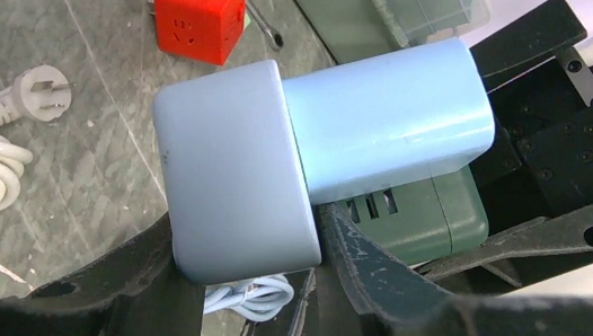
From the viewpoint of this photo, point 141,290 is 76 mm away.
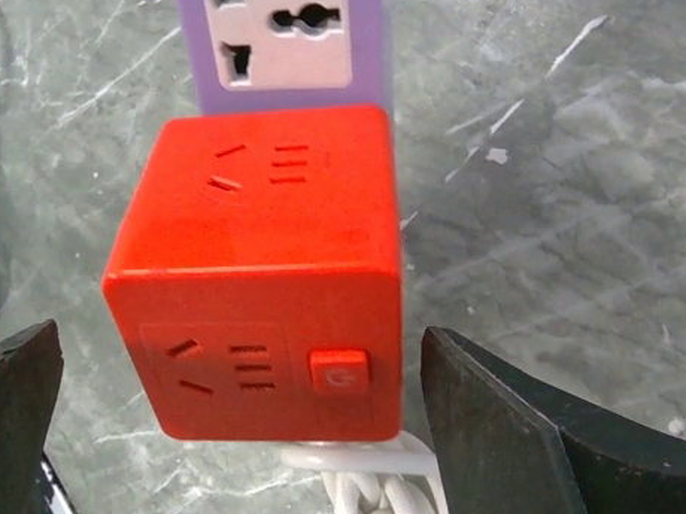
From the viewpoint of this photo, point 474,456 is 112 mm away.
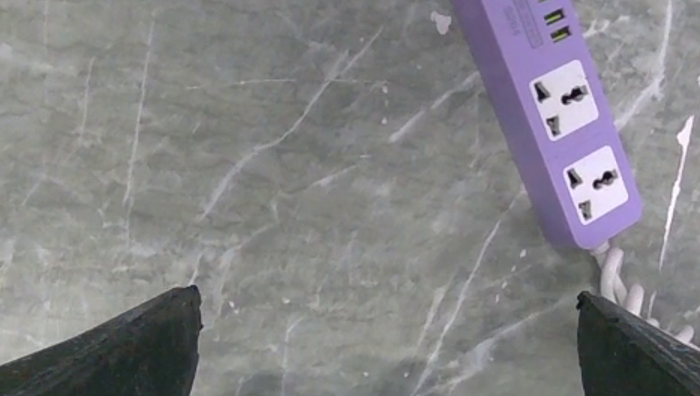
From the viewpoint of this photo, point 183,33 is 313 mm away.
